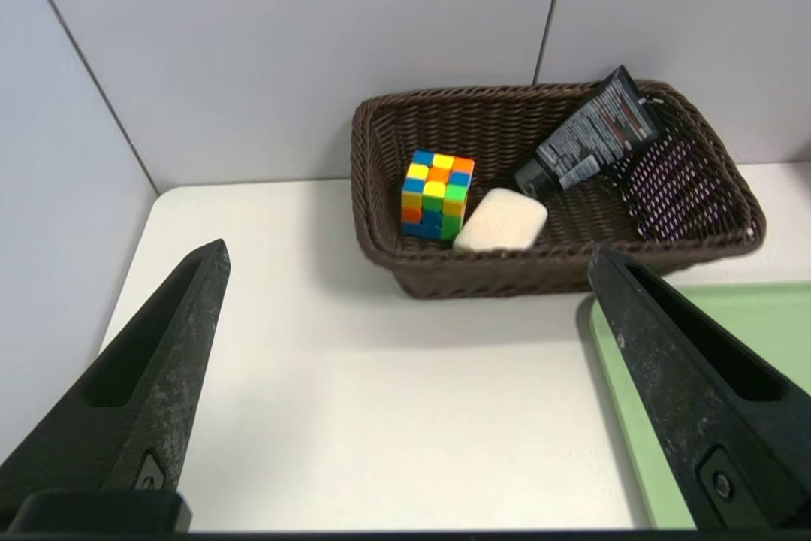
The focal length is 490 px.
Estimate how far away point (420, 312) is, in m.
0.43
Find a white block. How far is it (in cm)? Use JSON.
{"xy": [507, 222], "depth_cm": 43.4}
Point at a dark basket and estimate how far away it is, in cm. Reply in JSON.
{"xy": [670, 209], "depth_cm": 42.2}
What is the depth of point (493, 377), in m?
0.39
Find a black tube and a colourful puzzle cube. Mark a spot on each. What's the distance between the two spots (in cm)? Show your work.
Black tube: pixel (610, 128), depth ≈ 42.9 cm
Colourful puzzle cube: pixel (436, 185), depth ≈ 42.3 cm
Difference in the image plane ≈ 16.5 cm
Depth difference = 42.9 - 42.3 = 0.6 cm
Total distance = √(difference in the image plane² + depth difference²) = √(16.5² + 0.6²) = 16.5 cm
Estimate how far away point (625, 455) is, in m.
0.34
